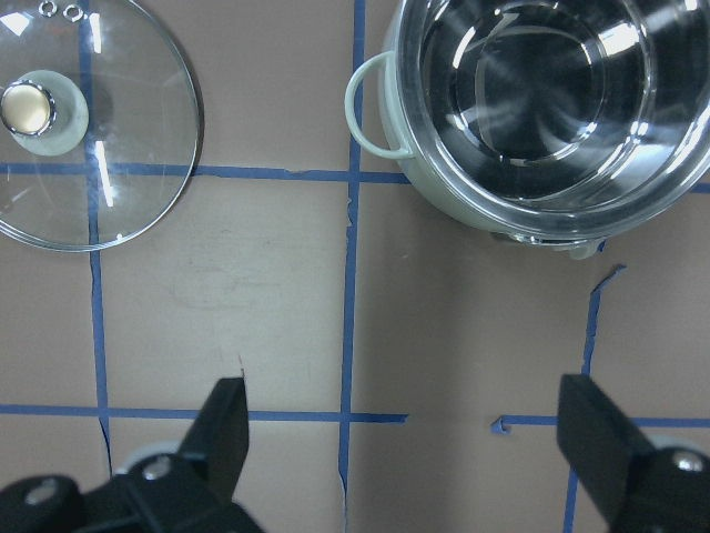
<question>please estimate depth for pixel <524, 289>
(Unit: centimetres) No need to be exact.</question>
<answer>The depth is 50 cm.</answer>
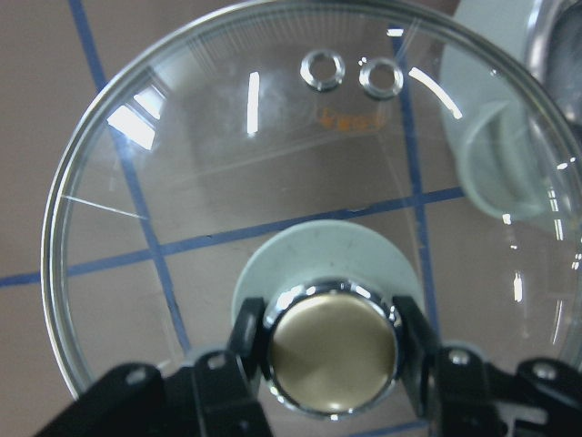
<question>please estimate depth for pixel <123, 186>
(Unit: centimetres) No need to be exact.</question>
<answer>The depth is 36 cm.</answer>
